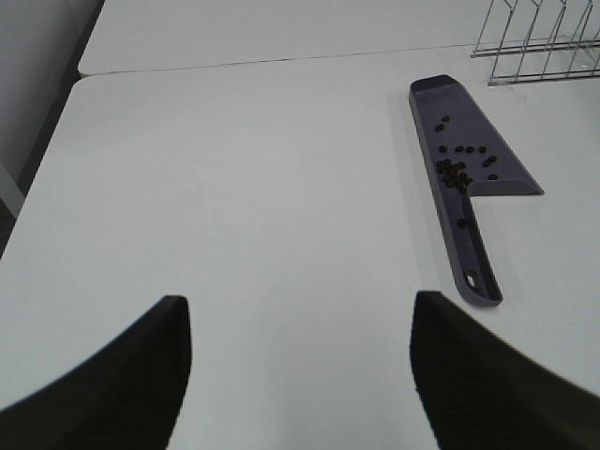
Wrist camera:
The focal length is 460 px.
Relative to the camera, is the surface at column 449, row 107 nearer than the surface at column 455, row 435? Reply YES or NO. NO.
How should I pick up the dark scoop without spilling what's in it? Grip the handle and keep it level.
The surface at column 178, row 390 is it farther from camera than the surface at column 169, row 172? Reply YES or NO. NO.
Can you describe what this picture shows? A dark scoop-shaped tray with a handle, holding small dark bean-like pieces, lies on a white surface near a wire rack, with two dark gripper tips at the bottom edge.
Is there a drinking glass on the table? No, there is no drinking glass on the table.
